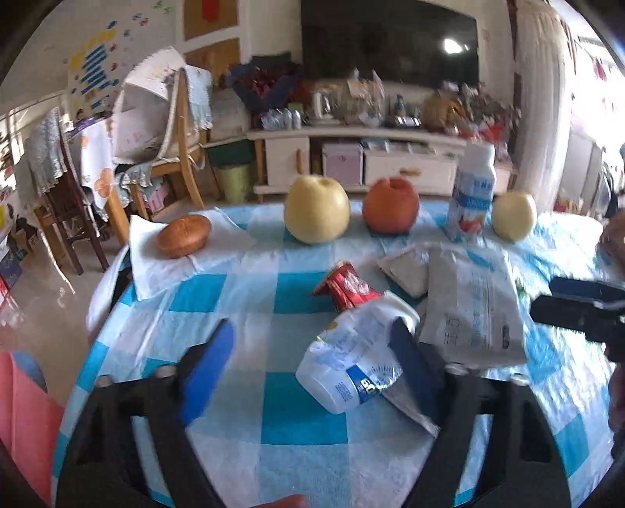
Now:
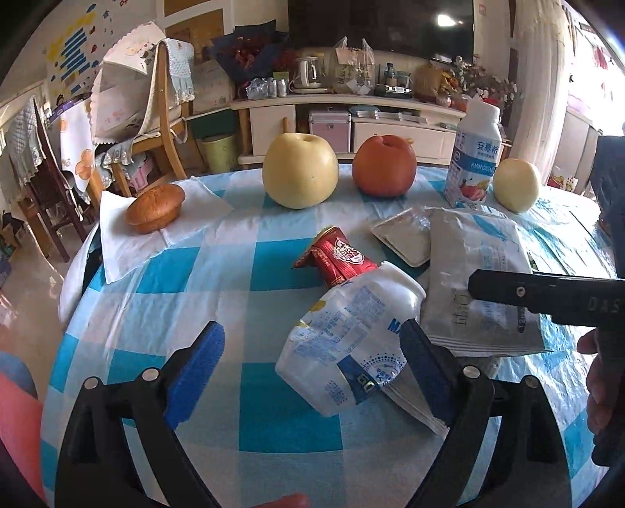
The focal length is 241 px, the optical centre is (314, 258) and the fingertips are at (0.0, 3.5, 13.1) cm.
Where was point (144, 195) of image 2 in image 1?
[175, 223]
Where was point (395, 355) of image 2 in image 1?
[393, 366]
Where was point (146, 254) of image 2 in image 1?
[175, 277]
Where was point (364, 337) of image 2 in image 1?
[368, 351]
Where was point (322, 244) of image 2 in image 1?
[335, 276]
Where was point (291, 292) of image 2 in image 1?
[309, 315]
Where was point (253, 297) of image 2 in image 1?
[276, 318]
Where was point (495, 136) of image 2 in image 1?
[490, 175]
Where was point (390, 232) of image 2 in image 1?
[394, 266]
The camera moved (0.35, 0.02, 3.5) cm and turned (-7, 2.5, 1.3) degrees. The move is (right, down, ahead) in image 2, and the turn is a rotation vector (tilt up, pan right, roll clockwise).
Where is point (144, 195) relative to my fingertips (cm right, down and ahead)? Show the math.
Same point in image 1: (175, 223)
Lens distortion: too large to triangulate
Estimated depth ≈ 22.5 cm
Right of the camera ≈ -20.0 cm
Down from the camera ≈ -7.5 cm
Offset = (right, down, depth) - fingertips = (-20.0, -7.5, 22.5) - (0.0, 3.5, 13.1) = (-20.0, -11.0, 9.4) cm
Between the fingers? no
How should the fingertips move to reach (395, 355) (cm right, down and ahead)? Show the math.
Same point in image 1: (393, 366)
Lens distortion: too large to triangulate
Estimated depth ≈ 11.2 cm
Right of the camera ≈ 4.2 cm
Down from the camera ≈ 5.0 cm
Offset = (right, down, depth) - fingertips = (4.2, 5.0, 11.2) - (0.0, 3.5, 13.1) = (4.2, 1.5, -1.9) cm
Between the fingers? maybe
